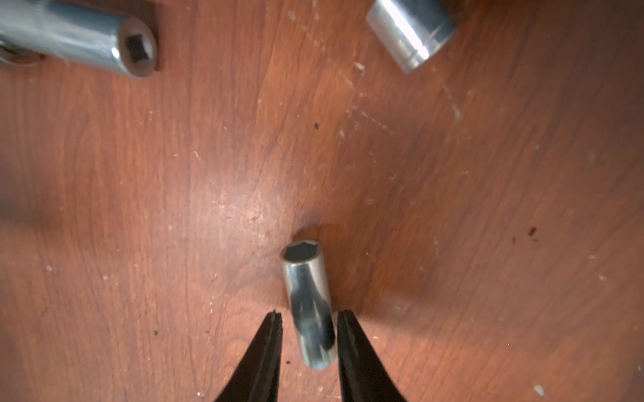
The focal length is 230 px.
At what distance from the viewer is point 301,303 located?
84 mm

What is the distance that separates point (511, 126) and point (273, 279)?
104 millimetres

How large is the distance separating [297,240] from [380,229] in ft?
0.111

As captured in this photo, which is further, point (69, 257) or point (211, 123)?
point (69, 257)

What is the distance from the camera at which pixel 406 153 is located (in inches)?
3.15

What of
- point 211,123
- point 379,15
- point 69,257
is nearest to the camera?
point 379,15

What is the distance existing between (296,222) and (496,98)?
0.079 meters

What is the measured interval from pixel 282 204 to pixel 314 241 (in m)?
0.019

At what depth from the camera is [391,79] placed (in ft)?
0.241

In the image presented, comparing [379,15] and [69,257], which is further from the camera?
[69,257]

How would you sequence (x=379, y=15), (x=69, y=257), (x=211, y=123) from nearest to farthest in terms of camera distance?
(x=379, y=15) → (x=211, y=123) → (x=69, y=257)

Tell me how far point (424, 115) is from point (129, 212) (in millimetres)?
126

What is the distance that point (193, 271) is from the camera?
0.347ft

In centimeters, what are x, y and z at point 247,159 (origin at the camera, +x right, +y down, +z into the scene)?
(-2.6, -1.4, 8.7)

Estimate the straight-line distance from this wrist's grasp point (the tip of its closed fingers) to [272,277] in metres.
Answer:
0.027

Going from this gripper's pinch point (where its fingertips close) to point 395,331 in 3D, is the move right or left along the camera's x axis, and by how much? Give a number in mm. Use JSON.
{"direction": "right", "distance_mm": 37}

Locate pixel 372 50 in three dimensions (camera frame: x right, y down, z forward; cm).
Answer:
(1.9, -4.4, 7.2)

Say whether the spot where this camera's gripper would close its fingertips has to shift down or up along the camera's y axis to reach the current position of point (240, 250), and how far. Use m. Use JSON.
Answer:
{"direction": "up", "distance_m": 0.029}

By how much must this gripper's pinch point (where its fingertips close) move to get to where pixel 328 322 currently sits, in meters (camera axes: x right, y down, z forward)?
(0.005, -0.006, -0.007)

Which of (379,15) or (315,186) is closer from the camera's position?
(379,15)

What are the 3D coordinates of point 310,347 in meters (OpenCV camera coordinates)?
(-0.001, 0.055, 0.089)

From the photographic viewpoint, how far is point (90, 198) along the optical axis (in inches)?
3.95

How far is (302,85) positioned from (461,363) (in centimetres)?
13.2

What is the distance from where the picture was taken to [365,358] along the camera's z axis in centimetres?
6.8

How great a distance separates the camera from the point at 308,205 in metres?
0.090

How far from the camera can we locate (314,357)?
0.298ft

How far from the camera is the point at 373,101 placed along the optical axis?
76mm
